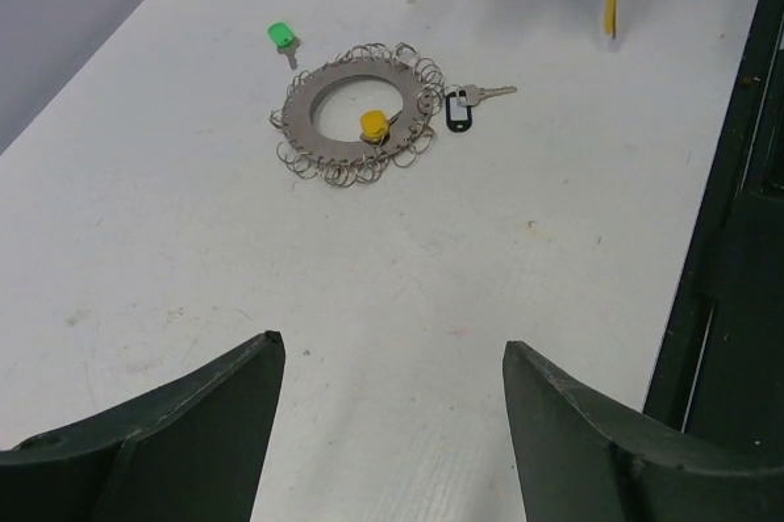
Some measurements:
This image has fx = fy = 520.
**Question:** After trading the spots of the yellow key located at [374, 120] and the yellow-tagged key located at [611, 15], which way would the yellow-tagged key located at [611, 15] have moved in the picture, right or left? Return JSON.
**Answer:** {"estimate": "left"}

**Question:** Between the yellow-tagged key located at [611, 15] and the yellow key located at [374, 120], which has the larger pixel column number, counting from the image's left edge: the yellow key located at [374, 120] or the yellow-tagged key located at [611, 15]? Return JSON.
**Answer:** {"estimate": "the yellow-tagged key"}

